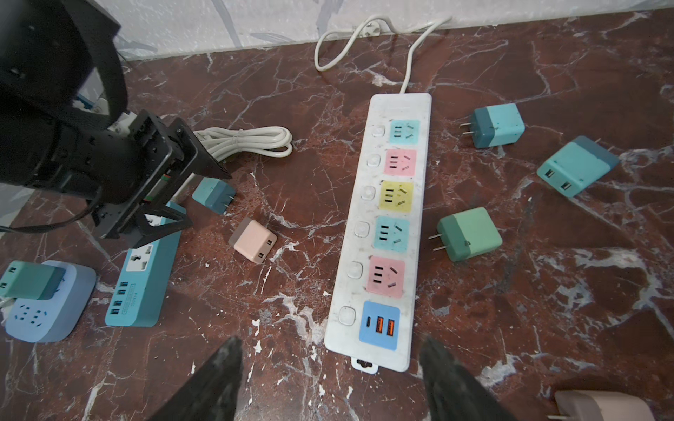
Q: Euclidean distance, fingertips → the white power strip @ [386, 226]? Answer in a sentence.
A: The gap between the jaw tips and the white power strip @ [386, 226] is about 17.8 centimeters.
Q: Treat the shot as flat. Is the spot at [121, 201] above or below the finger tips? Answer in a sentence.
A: In the shot, the spot at [121, 201] is above the finger tips.
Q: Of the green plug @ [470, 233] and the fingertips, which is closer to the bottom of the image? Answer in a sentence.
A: The fingertips are closer to the bottom edge than the green plug @ [470, 233].
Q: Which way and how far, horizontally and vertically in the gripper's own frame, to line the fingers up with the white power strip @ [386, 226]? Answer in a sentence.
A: It's 6.6 centimeters to the right and 4.1 centimeters down in the gripper's frame.
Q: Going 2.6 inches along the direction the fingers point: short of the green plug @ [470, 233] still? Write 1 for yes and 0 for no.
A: 1
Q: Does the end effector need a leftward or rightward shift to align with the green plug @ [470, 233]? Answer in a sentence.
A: The lateral correction needed for the green plug @ [470, 233] is to the right.
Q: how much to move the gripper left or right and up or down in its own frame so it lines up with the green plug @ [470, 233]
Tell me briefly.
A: You'd move 14.4 centimeters to the right and 3.7 centimeters down.
